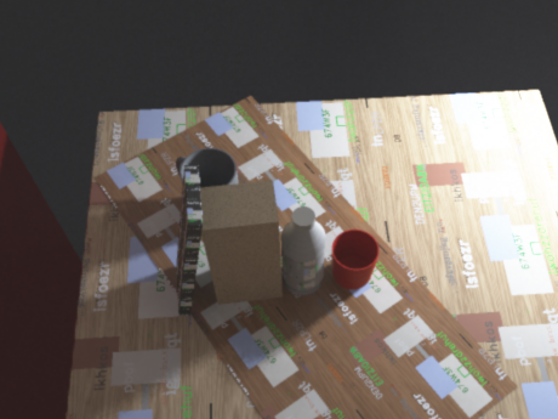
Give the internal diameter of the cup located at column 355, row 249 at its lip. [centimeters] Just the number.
6
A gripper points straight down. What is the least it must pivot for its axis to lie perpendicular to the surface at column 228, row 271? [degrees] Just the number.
90
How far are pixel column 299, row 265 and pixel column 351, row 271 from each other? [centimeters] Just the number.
8
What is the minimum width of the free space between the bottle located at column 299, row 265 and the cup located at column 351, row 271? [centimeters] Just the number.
1
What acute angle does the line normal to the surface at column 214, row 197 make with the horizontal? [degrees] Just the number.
90
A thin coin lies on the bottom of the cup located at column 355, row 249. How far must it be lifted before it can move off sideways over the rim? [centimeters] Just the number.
7
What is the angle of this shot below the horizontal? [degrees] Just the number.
56
